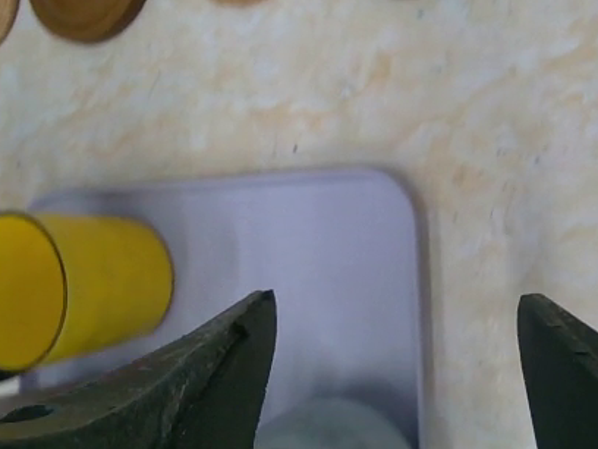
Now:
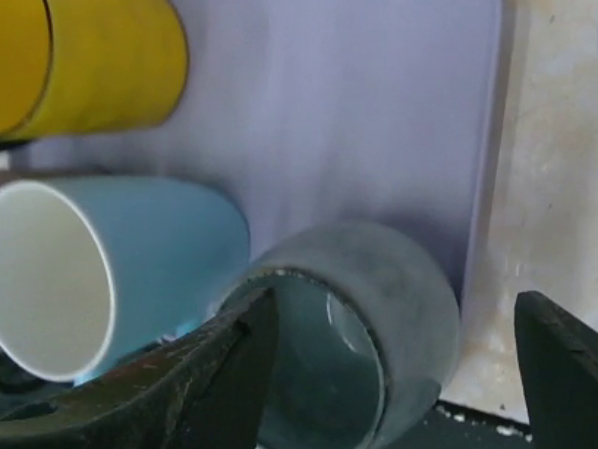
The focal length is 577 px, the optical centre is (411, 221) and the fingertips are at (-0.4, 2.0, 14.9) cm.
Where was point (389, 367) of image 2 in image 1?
out of view
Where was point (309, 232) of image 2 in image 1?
[285, 416]
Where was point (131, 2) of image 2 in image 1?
[126, 241]
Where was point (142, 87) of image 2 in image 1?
[138, 306]
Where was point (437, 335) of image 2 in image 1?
out of view
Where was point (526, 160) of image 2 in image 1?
[455, 327]
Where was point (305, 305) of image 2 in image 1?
out of view
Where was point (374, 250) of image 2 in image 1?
[337, 424]
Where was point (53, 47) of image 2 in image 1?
[67, 294]
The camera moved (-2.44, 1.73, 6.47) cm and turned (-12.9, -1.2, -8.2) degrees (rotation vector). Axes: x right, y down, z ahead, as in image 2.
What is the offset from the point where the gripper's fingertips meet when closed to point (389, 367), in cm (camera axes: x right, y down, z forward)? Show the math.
Match in image 1: out of view, so can't triangulate
Depth ≈ 20.0 cm
Right of the camera = (x − centre x) × depth ÷ focal length = (389 − 411) × 20.0 ÷ 577 = -0.8 cm
Down from the camera = (y − centre y) × depth ÷ focal length = (367 − 221) × 20.0 ÷ 577 = 5.1 cm
Offset = (right, down, depth) − fingertips = (-0.8, 5.1, 20.0) − (-0.4, 2.0, 14.9) = (-0.4, 3.1, 5.1) cm
Is that point where the fingertips would close? no
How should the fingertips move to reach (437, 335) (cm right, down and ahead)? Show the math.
Match in image 1: out of view, so can't triangulate
Depth ≈ 23.2 cm
Right of the camera = (x − centre x) × depth ÷ focal length = (437 − 411) × 23.2 ÷ 577 = 1.0 cm
Down from the camera = (y − centre y) × depth ÷ focal length = (335 − 221) × 23.2 ÷ 577 = 4.6 cm
Offset = (right, down, depth) − fingertips = (1.0, 4.6, 23.2) − (-0.4, 2.0, 14.9) = (1.4, 2.6, 8.3) cm
Is that point where the fingertips would close? no
